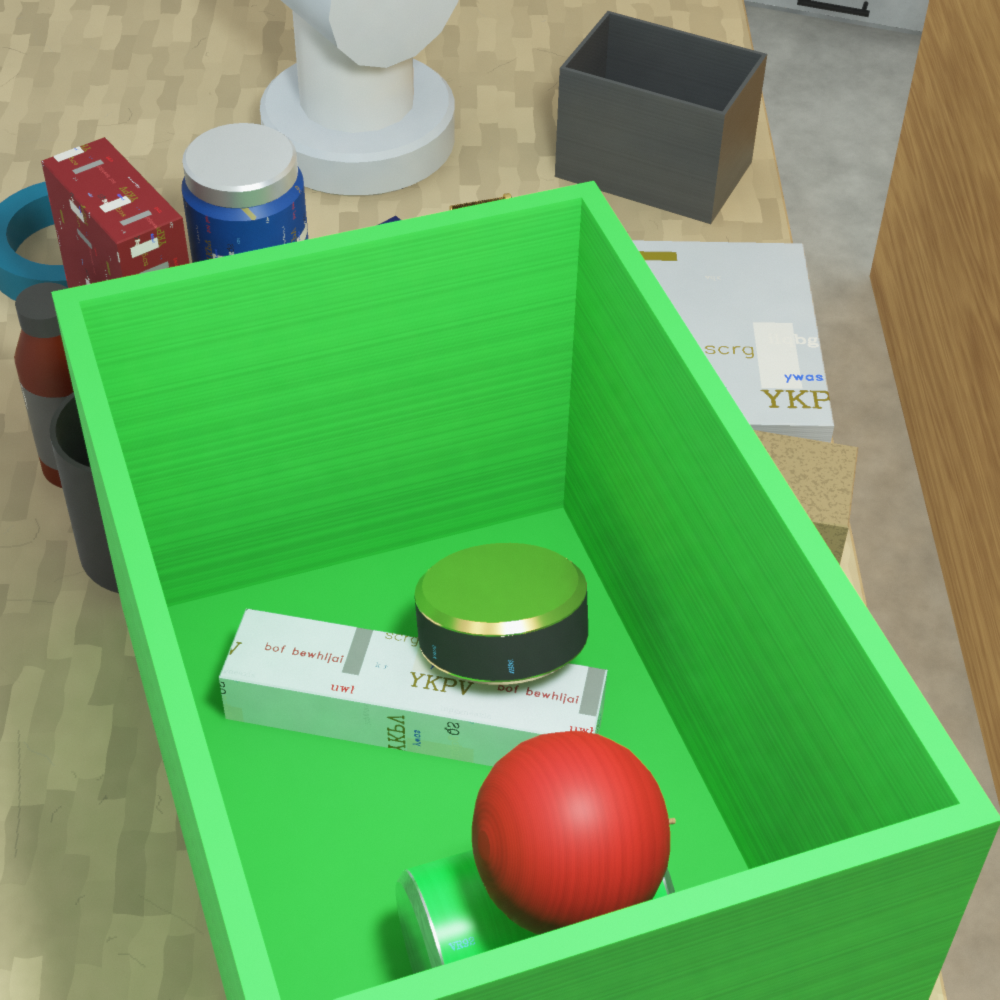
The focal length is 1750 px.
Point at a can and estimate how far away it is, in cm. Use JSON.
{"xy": [502, 613], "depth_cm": 83.4}
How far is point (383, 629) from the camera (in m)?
0.930
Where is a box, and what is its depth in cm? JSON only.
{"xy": [392, 692], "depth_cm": 85.7}
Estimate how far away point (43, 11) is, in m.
1.343
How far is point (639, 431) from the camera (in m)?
0.835
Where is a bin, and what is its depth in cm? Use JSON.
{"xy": [656, 128], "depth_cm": 114.3}
